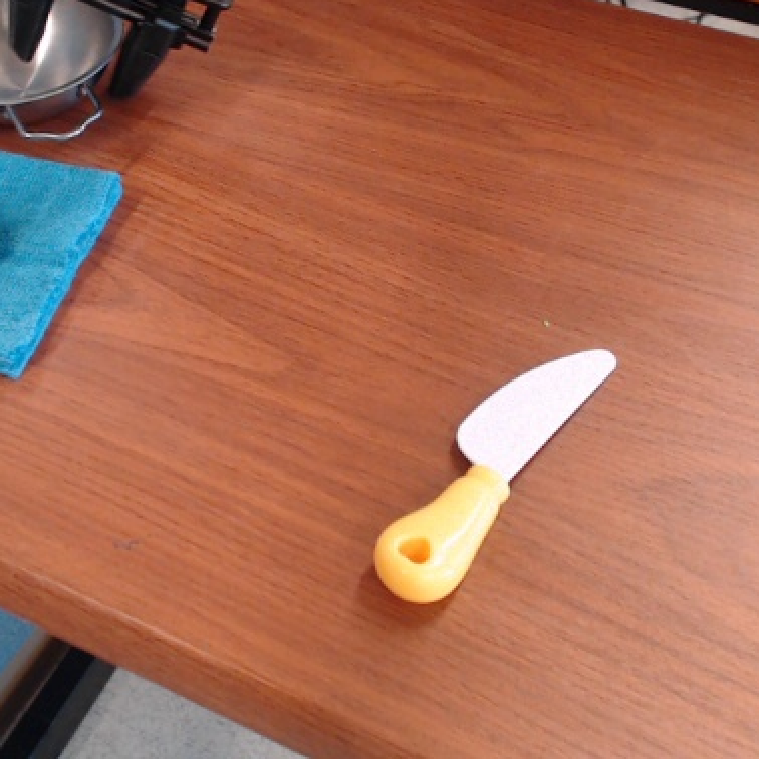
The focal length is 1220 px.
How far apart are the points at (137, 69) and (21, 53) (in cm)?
5.1
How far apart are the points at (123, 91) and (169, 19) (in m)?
0.045
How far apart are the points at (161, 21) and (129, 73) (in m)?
0.033
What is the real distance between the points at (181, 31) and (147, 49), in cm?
1.7
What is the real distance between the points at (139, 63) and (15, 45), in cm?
5.4
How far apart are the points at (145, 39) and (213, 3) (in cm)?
3.4
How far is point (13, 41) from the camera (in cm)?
52.9
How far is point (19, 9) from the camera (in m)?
0.516
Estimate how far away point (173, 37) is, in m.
0.524
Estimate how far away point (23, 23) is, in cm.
52.1
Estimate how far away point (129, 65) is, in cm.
53.5
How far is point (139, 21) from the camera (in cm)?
52.1
